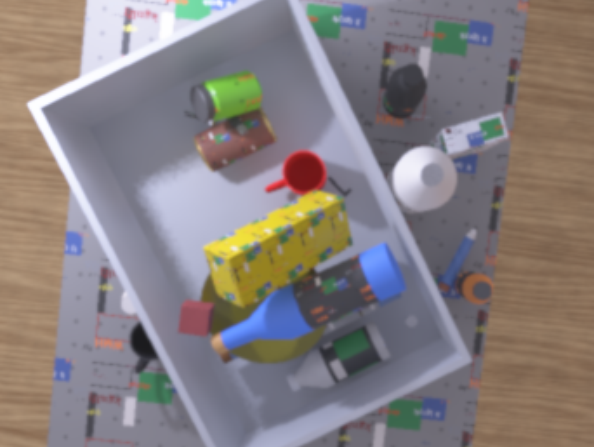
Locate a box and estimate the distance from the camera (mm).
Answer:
[278, 247], 1082 mm

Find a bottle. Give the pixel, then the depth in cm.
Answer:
(422, 180), 101.8 cm

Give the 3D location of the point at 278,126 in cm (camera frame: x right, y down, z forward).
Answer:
(-2.9, -16.2, 133.9)

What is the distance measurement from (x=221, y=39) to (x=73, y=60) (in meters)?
1.100

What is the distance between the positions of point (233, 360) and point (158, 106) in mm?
443

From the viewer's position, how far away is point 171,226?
134.8 centimetres

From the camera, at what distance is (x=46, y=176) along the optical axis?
86.47 inches

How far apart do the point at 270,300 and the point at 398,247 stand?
0.928 feet

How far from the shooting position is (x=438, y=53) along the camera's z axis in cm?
132.7

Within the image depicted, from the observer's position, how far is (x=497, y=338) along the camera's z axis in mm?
2123

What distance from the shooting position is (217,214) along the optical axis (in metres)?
1.343

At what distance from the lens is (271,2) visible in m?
1.156

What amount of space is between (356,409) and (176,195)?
48.7cm

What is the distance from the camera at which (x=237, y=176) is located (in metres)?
1.342

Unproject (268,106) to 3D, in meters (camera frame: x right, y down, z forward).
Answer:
(-0.046, -0.194, 1.340)

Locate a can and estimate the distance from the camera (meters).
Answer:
[231,143], 1.278 meters

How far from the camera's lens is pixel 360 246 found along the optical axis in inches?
52.34
